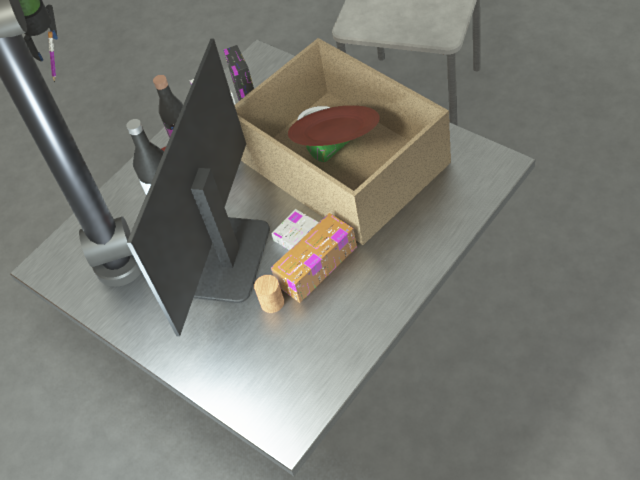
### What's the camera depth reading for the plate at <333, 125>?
2.05 m

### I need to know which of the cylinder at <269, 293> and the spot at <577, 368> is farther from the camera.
the spot at <577, 368>

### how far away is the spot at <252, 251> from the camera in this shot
2.02 m

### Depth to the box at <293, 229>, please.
2.02 m

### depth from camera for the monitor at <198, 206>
1.84 m

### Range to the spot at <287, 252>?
1.93 m

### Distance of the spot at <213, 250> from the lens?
2.04 m

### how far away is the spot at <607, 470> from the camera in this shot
2.52 m

